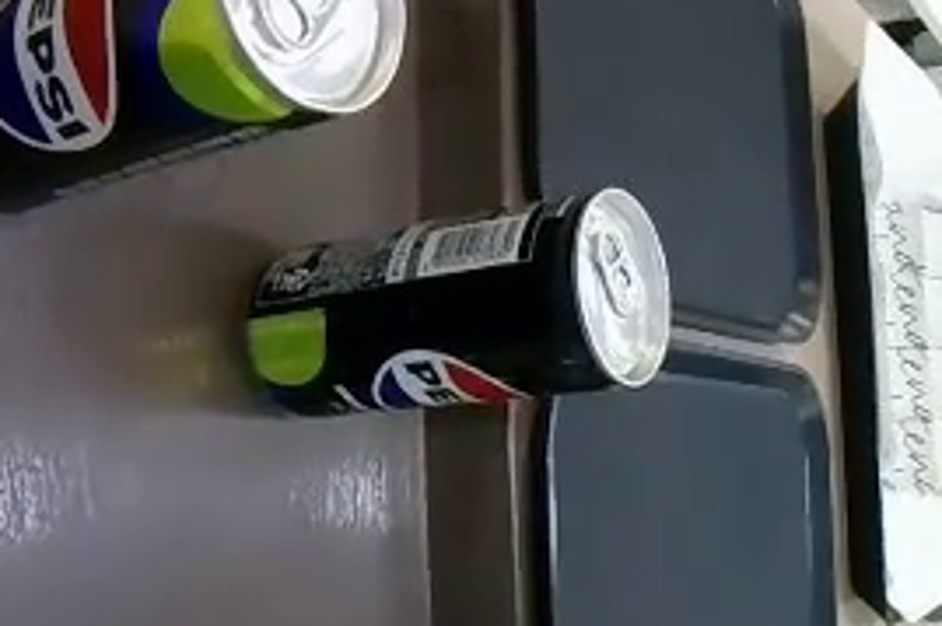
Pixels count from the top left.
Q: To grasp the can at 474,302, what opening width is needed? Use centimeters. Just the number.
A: 4.8
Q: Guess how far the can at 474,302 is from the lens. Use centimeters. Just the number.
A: 31.5
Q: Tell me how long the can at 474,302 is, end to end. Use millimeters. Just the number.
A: 123
